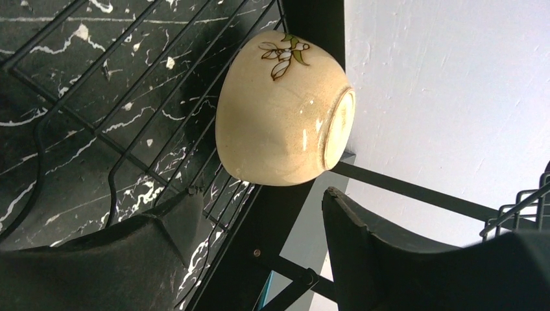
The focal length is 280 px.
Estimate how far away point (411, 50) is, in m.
0.363
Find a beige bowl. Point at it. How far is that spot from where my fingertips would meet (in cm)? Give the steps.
Where the fingertips would meet: pixel (260, 191), depth ~ 14.9 cm
Beige bowl: pixel (285, 113), depth ~ 16.7 cm
Ahead = object depth - fingertip depth = 16.7 - 14.9 = 1.8 cm
Right of the fingertips ~ 1.4 cm
Down from the fingertips ~ -4.4 cm
Straight-line distance = sqrt(ahead**2 + right**2 + down**2) = sqrt(1.8**2 + 1.4**2 + (-4.4)**2) = 5.0 cm
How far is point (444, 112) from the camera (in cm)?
39.4
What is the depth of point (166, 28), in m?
0.155
